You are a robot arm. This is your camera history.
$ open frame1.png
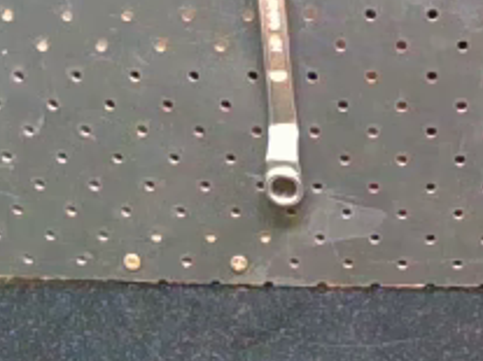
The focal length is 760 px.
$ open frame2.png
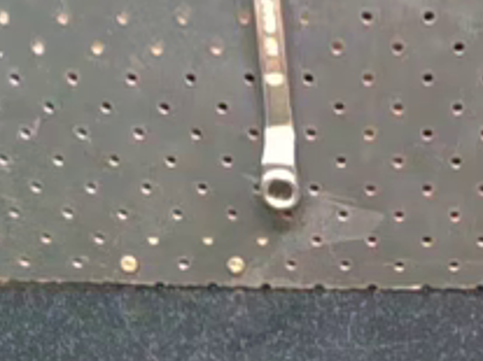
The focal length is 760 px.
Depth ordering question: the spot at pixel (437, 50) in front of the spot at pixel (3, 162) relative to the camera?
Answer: yes
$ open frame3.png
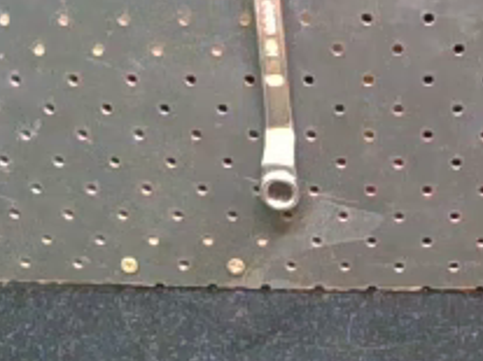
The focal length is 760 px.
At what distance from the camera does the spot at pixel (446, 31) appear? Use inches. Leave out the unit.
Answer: 12.2
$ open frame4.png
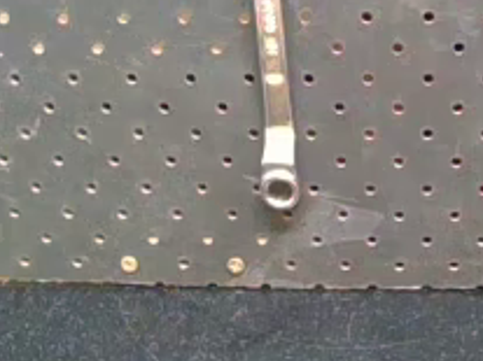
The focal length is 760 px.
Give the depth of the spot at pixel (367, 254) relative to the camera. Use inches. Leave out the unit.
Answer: 14.0
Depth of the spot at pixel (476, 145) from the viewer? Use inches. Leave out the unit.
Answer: 12.7
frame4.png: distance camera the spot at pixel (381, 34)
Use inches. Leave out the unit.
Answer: 12.4
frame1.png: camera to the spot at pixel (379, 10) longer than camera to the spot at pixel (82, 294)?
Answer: no
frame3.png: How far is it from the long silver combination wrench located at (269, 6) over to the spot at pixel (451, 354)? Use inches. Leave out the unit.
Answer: 6.5
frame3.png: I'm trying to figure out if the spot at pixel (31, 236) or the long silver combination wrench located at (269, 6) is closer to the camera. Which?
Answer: long silver combination wrench located at (269, 6)
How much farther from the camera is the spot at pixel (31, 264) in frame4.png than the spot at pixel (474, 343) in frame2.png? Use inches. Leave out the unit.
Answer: 3.0
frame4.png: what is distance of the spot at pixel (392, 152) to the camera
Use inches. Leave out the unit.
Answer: 13.1
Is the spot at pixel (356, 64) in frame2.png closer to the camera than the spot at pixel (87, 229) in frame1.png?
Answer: yes
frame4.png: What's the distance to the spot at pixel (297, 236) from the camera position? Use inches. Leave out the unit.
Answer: 14.1
